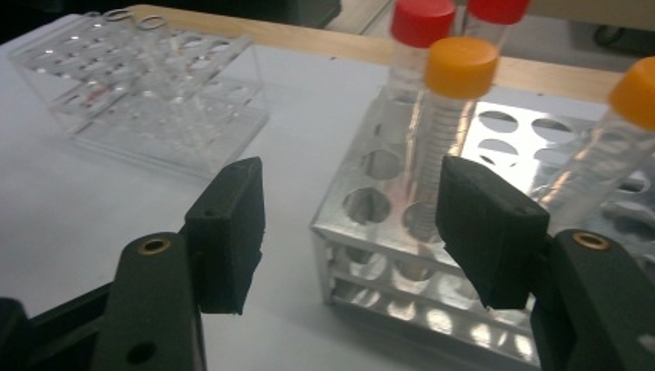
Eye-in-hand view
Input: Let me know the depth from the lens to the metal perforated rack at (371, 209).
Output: 13.2 cm
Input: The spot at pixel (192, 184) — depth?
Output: 24.6 cm
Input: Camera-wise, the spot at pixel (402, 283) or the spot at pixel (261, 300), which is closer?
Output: The spot at pixel (402, 283)
